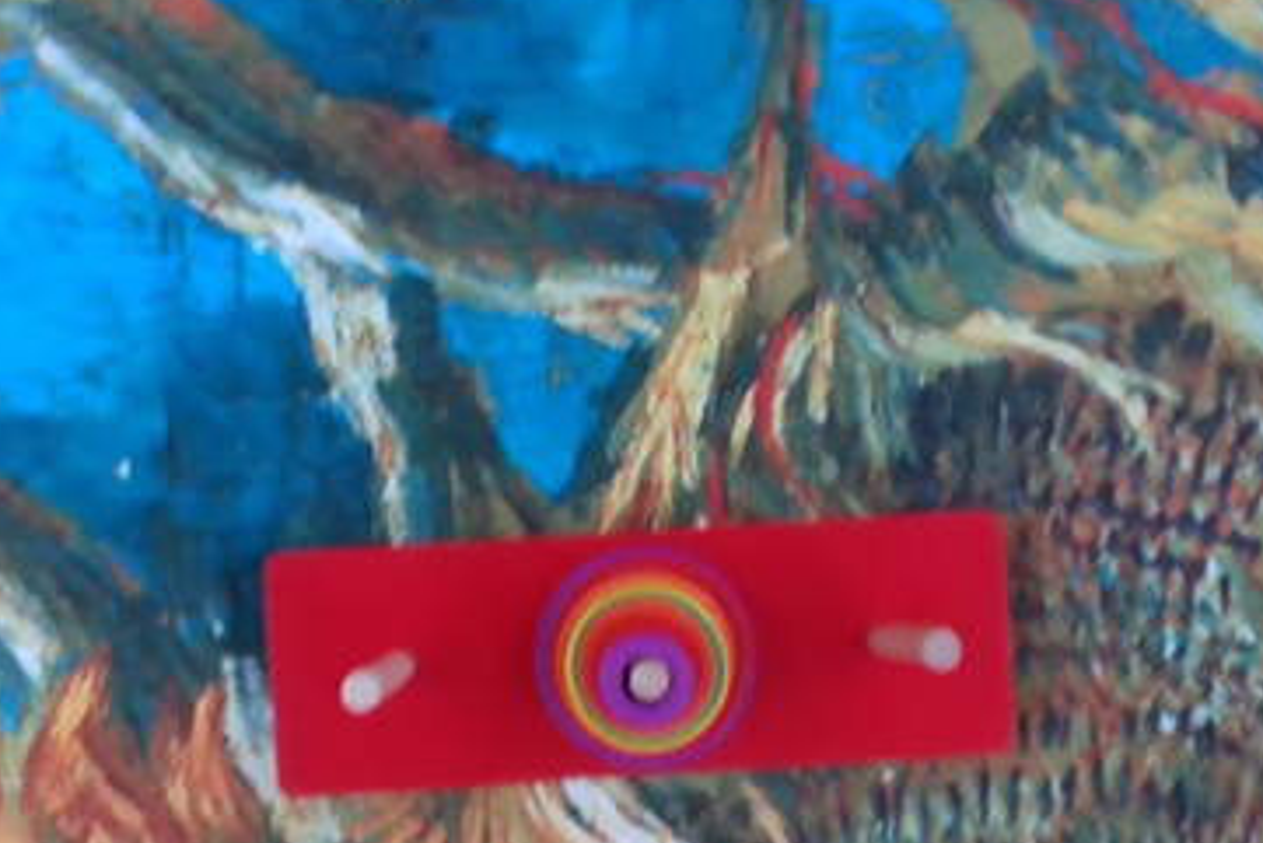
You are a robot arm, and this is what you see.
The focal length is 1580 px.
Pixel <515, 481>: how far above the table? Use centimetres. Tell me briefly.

Relative to the table, the height of pixel <515, 481> is 0.0 cm.

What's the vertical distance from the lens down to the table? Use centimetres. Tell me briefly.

The lens's height over the table is 39.0 cm.

